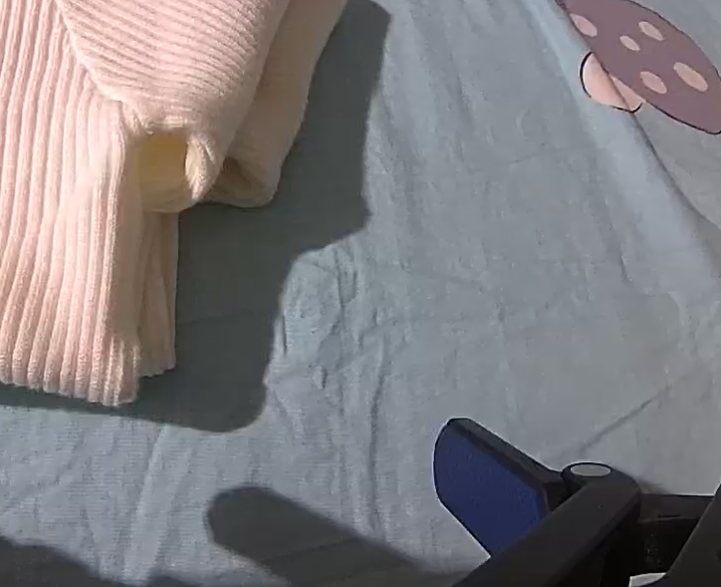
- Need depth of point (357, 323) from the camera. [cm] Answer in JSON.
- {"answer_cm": 23.4}
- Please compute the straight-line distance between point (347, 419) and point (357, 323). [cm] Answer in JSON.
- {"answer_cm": 3.1}
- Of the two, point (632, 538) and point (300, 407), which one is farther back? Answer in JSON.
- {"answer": "point (300, 407)"}
